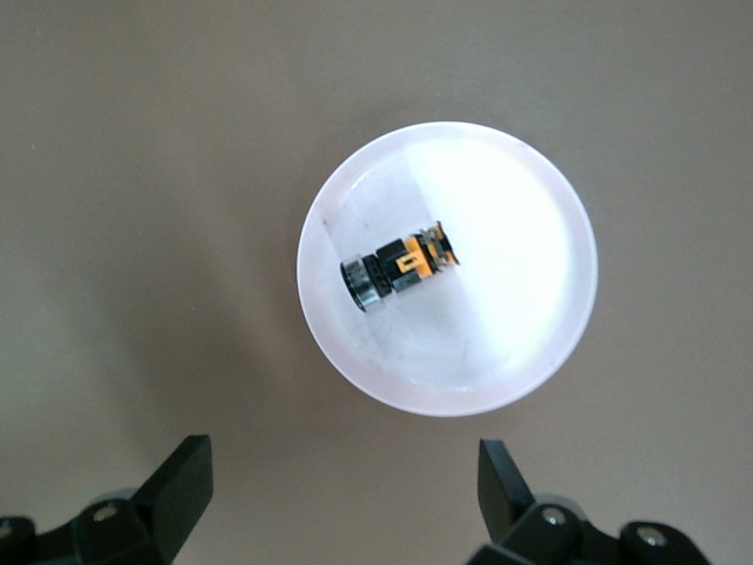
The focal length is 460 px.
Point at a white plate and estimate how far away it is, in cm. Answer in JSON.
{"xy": [461, 344], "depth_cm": 30.4}
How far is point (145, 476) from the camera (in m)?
0.365
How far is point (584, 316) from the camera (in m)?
0.278
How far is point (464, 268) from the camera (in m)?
0.295
